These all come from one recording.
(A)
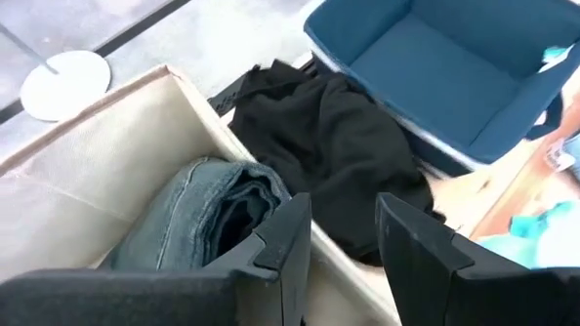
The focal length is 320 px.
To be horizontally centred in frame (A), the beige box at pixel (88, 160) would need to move right.
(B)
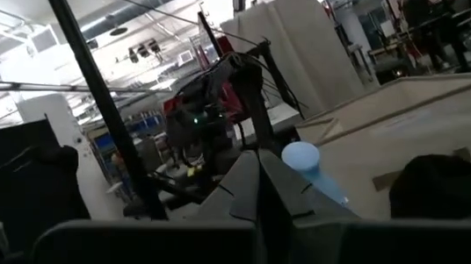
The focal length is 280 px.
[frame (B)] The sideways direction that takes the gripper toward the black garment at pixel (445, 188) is right.
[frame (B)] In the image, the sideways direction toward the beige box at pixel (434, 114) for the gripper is right.
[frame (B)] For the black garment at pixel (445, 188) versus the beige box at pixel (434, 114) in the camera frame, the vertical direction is down.
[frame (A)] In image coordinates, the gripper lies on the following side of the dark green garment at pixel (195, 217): right.
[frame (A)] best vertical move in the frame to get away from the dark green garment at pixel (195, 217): up
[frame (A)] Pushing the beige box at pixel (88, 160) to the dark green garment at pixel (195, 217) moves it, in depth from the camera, closer
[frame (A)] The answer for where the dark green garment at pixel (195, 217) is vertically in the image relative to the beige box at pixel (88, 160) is down.
